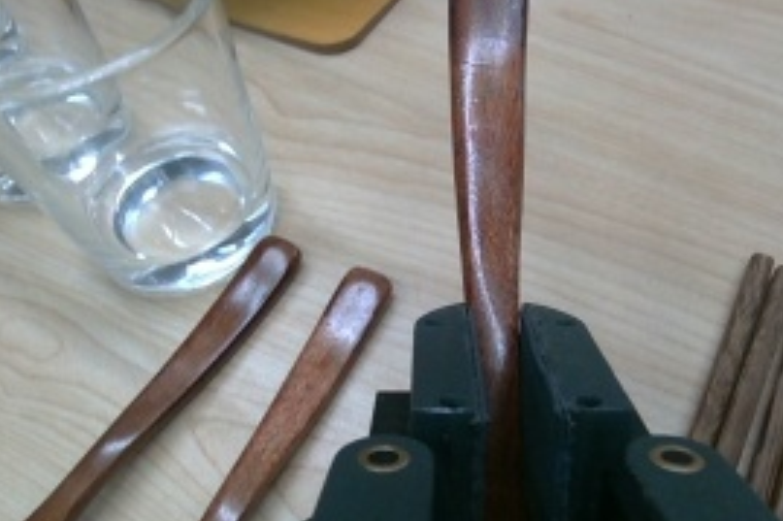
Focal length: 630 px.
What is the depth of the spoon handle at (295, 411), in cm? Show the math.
Actual size ~ 1.3 cm
Endpoints: (275, 399), (315, 423)
Size in the image = sqrt((315 - 275)**2 + (423 - 399)**2) = 47 px
Depth = focal length * actual size / size in the image = 630 * 1.3 / 47 = 17.4 cm
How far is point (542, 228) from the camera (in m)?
0.212
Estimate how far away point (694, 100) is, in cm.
24.1
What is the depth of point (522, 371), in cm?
9.4
